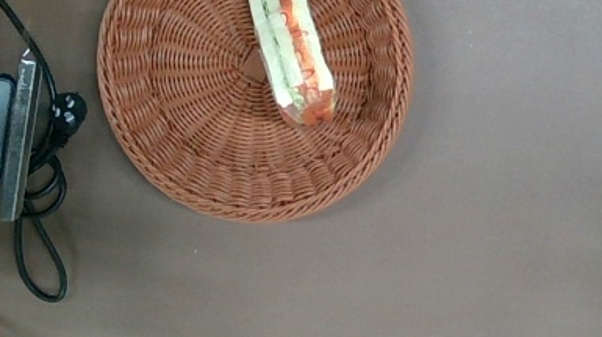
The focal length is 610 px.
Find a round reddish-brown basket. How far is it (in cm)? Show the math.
Pixel: (177, 94)
Endpoints: (97, 64), (413, 64)
Size in pixels = 413 - 97 = 316 px
Real size ≈ 29.2 cm
Depth = focal length · real size / size in pixels = 610 · 29.2 / 316 = 56.4 cm
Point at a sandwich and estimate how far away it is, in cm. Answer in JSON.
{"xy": [290, 47], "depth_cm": 51.1}
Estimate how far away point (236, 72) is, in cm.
60.0
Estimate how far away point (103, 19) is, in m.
0.55
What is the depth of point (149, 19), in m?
0.58
